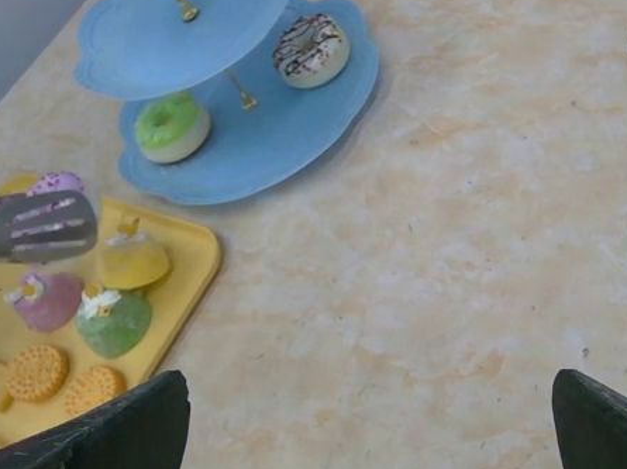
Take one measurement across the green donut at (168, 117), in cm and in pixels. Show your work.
Actual size ≈ 6.2 cm
Edge pixels: (136, 139), (194, 101)
Size in pixels = √((194 - 136)² + (139 - 101)²) = 69 px
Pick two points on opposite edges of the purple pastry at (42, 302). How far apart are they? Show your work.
Actual size ≈ 5.2 cm
Edge pixels: (24, 321), (71, 274)
Size in pixels = √((71 - 24)² + (321 - 274)²) = 66 px
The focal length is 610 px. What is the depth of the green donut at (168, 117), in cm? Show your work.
Depth = focal length × actual size / size in pixels = 610 × 6.2 / 69 = 54.8 cm
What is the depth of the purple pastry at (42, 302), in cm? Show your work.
Depth = focal length × actual size / size in pixels = 610 × 5.2 / 66 = 48.1 cm
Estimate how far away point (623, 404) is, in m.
0.12
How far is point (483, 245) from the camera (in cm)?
42.5
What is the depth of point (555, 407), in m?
0.15
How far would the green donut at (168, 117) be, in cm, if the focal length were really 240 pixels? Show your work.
Depth = focal length × actual size / size in pixels = 240 × 6.2 / 69 = 21.6 cm
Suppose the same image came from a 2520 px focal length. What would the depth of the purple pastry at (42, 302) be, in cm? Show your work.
Depth = focal length × actual size / size in pixels = 2520 × 5.2 / 66 = 198.5 cm
